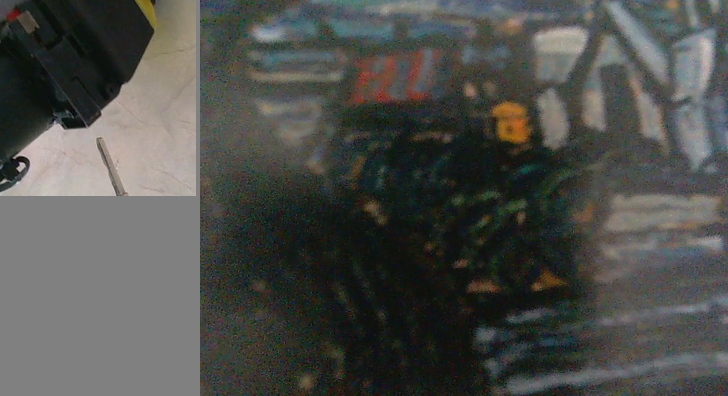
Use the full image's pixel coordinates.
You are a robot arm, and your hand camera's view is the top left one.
> Could you estimate how far the spot at pixel 170,150 is from the camera (centimeters)? Digits only.
24.7
> Which is closer: the spot at pixel 54,85, the spot at pixel 189,26?
spot at pixel 54,85
> Tell me the distance from the viewpoint to the spot at pixel 9,100. (in centimeters) Digits only.
17.2
> Can you tell if the spot at pixel 129,156 is more than 20 cm away from the camera? Reply YES or NO.
YES
> distance camera the spot at pixel 185,195
(in centimeters) Digits only.
23.8
> How much distance separates the camera from the spot at pixel 114,143 (centimeters)? Digits only.
30.2
> How distant is the spot at pixel 129,156 from the spot at pixel 114,143 (centimeters)? Digits only.
2.2
